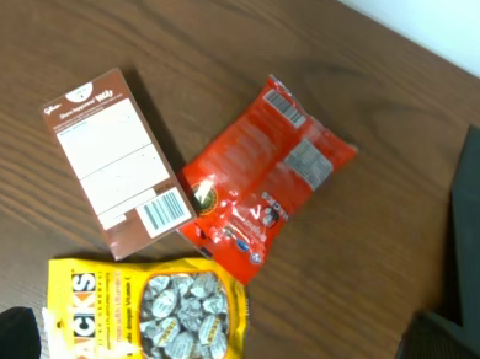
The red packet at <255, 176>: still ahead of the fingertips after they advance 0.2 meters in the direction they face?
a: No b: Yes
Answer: b
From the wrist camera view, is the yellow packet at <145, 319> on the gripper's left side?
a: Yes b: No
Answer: a
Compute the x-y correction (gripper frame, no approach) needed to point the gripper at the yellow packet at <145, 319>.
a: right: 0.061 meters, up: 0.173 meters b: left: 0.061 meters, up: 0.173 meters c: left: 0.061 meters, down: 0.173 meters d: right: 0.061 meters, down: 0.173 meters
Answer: c
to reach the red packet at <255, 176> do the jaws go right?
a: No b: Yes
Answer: b
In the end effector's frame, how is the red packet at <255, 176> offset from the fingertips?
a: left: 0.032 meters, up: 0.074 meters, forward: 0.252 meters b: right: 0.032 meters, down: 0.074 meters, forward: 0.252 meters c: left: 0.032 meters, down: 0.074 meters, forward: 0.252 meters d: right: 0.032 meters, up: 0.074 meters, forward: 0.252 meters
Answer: b
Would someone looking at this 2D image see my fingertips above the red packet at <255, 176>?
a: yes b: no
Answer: b
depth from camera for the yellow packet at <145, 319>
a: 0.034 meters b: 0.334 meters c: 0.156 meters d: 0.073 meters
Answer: b
